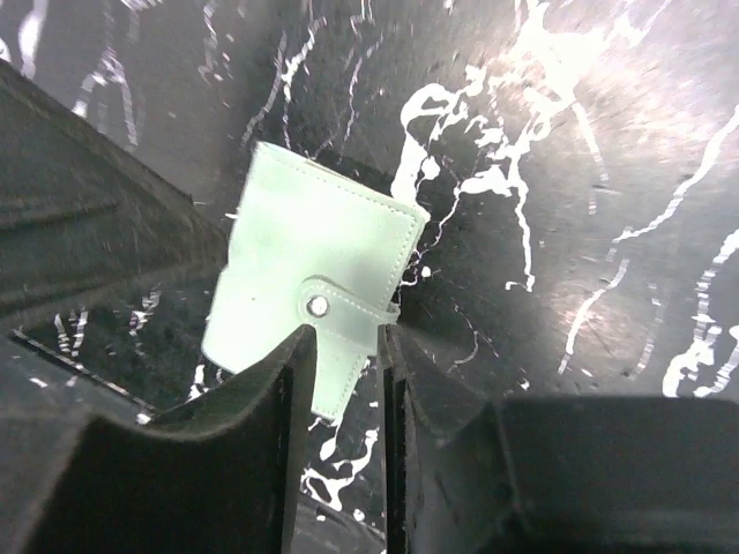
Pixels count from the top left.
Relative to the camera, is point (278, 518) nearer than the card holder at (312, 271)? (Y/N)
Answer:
Y
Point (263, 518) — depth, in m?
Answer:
I'd say 0.075 metres.
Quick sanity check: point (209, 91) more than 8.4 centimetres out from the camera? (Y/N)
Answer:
Y
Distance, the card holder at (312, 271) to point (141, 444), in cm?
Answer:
approx 14.9 centimetres
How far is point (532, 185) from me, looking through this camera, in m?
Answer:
I'd say 0.175 metres.
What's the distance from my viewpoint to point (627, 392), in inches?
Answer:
Close to 7.4 inches.
